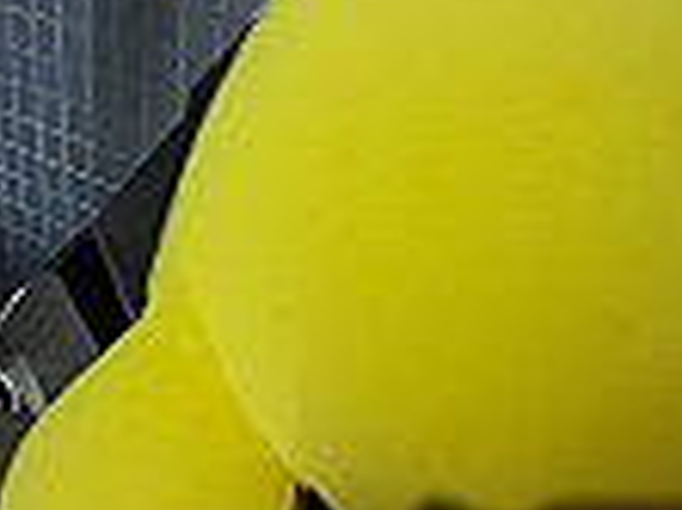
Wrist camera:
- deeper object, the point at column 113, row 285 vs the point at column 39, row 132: point at column 39, row 132
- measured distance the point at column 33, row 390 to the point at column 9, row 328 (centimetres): 6.3
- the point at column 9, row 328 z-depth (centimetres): 45.8
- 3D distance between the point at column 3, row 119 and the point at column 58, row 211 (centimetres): 17.4
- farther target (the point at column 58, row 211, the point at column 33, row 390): point at column 58, row 211
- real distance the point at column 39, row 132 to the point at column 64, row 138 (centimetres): 5.7
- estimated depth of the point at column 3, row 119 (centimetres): 79.1
